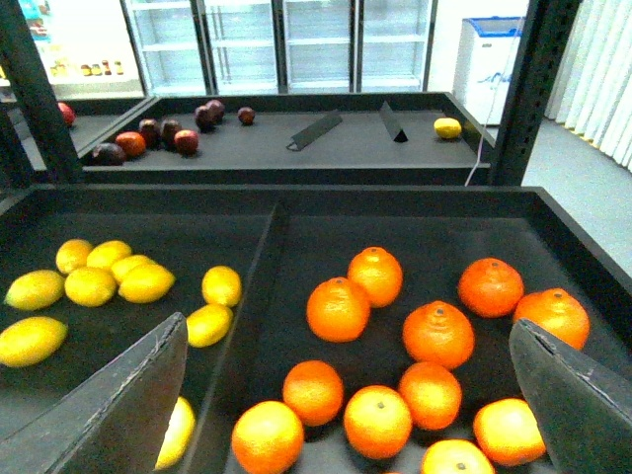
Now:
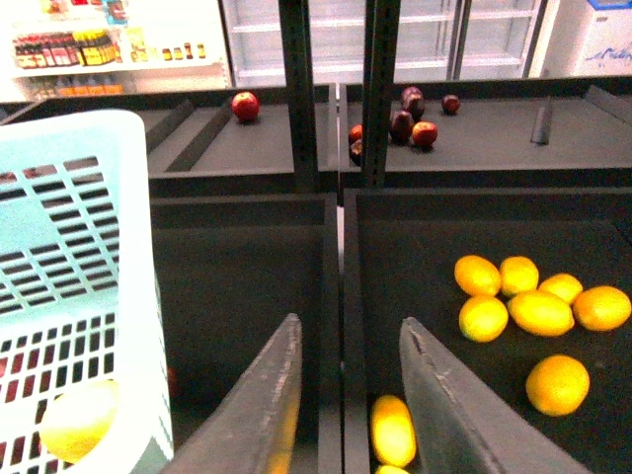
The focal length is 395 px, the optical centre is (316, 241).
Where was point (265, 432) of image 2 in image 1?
on the gripper
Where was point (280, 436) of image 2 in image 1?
on the gripper
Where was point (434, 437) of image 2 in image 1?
on the gripper
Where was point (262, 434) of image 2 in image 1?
on the gripper
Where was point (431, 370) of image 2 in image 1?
on the gripper
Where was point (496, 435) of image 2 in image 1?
on the gripper
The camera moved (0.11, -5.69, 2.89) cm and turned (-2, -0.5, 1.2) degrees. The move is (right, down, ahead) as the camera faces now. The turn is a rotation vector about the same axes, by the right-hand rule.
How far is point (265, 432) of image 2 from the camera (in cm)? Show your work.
Same point in image 1: it moves with the camera, so can't triangulate
Depth by eye ≈ 6.5 cm
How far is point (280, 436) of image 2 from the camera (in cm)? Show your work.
Same point in image 1: it moves with the camera, so can't triangulate
Depth by eye ≈ 7.7 cm
